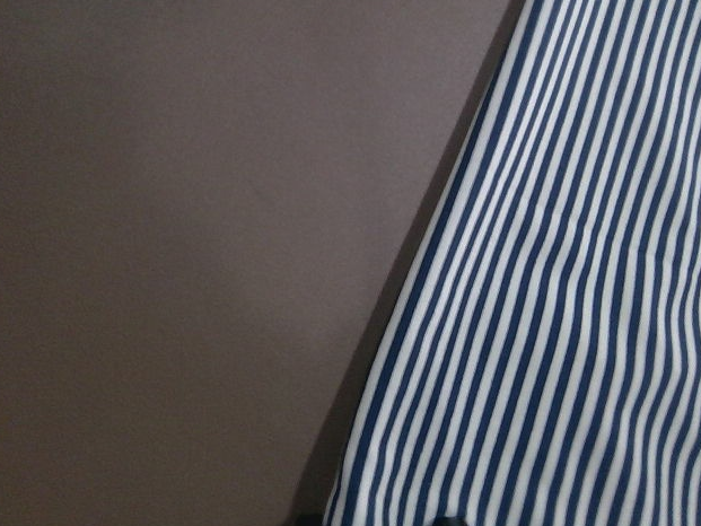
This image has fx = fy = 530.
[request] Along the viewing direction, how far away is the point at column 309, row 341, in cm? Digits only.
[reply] 15
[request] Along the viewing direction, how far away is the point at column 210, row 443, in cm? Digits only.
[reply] 15
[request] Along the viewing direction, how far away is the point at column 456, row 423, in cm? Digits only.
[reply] 16
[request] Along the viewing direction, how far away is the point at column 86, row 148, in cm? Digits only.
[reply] 14
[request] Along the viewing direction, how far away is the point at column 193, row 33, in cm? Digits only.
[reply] 15
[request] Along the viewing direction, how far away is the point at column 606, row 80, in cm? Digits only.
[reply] 19
